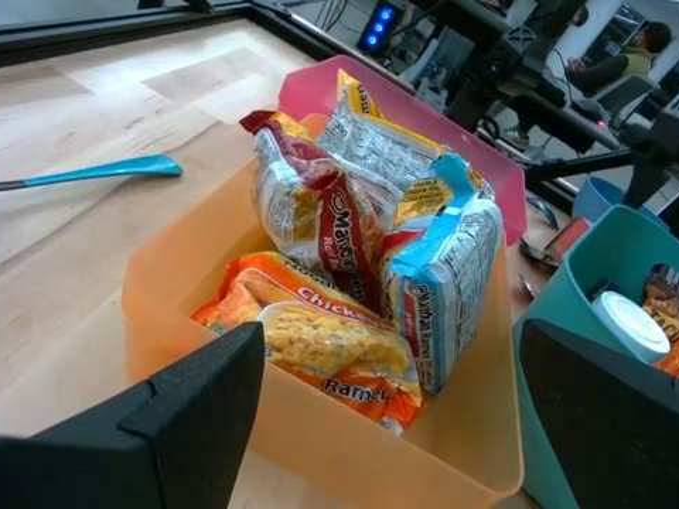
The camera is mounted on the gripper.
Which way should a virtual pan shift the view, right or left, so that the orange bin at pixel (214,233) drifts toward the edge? Right.
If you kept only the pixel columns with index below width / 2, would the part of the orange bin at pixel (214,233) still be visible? Yes.
